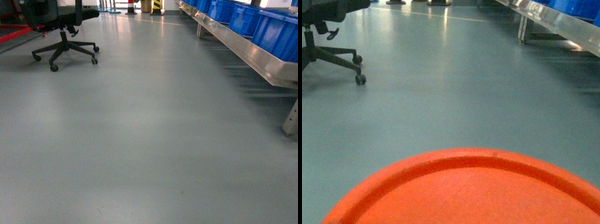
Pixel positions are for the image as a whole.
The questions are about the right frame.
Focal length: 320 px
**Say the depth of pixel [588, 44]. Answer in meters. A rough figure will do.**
Its depth is about 1.53 meters.

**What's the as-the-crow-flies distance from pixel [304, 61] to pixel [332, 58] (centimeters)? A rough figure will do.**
Around 16 centimeters.

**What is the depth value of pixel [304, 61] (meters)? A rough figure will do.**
1.70 meters, roughly.

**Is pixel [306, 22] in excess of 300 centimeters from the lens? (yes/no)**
no

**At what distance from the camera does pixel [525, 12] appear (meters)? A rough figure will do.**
The depth is 2.31 meters.

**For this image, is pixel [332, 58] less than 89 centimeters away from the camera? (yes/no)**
no

